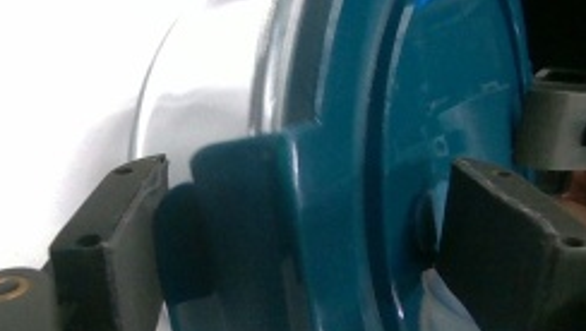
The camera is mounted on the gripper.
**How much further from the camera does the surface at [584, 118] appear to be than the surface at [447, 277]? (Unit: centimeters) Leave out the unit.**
5.3

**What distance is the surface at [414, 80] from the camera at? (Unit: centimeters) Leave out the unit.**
11.8

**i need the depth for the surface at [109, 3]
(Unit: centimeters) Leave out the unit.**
17.7

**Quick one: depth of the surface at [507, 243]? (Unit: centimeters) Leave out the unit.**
8.8

